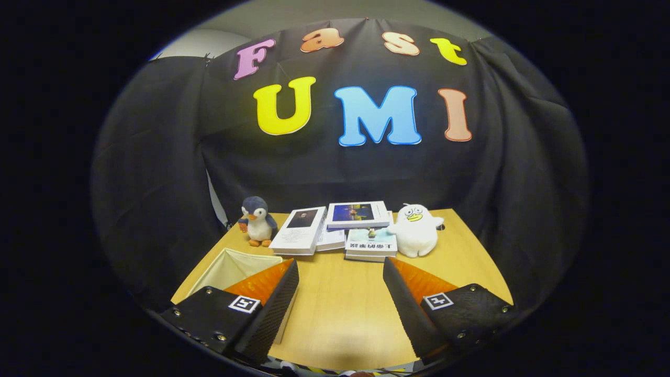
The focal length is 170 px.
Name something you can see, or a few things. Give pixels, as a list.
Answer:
- cream fabric storage box (230,267)
- wooden table (340,314)
- white plush duck (416,230)
- plush penguin (257,221)

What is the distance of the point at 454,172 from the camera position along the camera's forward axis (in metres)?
0.565

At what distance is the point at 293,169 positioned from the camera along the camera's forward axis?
0.664 meters

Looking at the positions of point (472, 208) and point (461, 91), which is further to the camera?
point (472, 208)

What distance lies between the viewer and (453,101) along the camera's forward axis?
1.470 feet

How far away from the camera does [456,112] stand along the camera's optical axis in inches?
18.31

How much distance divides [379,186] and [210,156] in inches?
33.73

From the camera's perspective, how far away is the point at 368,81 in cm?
48.6

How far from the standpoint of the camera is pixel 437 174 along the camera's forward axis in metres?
0.588

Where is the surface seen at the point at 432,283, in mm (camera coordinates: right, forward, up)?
(60, 84, -65)

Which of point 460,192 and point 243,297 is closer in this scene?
point 243,297

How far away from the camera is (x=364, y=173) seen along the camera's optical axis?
632mm

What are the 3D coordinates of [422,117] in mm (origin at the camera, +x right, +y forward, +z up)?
(303, 514, 328)

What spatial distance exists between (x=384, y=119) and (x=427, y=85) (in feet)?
0.818

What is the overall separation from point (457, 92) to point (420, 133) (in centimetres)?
28.1

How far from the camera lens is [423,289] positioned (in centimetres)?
8.0

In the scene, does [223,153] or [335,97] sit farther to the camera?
[223,153]

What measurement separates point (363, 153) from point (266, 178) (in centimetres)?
41.9
